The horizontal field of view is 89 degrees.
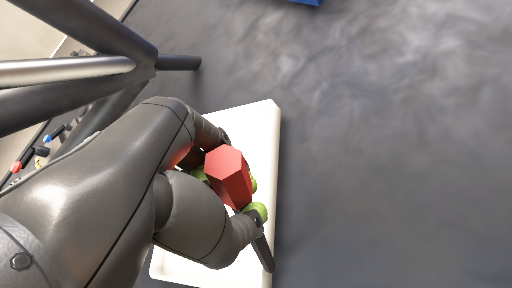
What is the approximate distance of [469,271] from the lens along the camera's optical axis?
0.891 ft

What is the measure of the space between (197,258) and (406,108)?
0.358 meters

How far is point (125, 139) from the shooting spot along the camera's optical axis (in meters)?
0.095

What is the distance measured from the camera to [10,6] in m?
4.017

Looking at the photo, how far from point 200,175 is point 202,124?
0.108ft

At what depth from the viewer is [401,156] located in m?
0.345

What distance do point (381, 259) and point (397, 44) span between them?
314 millimetres

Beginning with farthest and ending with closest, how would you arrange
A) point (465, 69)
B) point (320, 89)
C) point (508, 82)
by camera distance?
1. point (320, 89)
2. point (465, 69)
3. point (508, 82)

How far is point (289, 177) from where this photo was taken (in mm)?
416

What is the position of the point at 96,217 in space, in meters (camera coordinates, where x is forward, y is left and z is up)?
(0.069, 0.042, -0.019)

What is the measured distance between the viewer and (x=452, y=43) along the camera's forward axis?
364 millimetres

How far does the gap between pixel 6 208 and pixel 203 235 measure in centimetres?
5.9

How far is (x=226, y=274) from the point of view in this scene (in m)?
0.406

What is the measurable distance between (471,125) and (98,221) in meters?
0.394

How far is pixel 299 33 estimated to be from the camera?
1.713ft

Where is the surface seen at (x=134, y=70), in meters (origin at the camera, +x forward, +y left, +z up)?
(0.487, 0.226, 0.136)

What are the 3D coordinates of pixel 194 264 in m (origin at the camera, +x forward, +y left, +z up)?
(0.443, 0.104, -0.203)

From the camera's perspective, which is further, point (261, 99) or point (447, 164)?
point (261, 99)

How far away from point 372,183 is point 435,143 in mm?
91

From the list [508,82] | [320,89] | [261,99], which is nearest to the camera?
[508,82]

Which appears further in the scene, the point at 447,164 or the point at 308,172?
the point at 308,172

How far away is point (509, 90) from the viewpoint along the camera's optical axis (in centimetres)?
31.1

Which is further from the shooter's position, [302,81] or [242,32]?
[242,32]
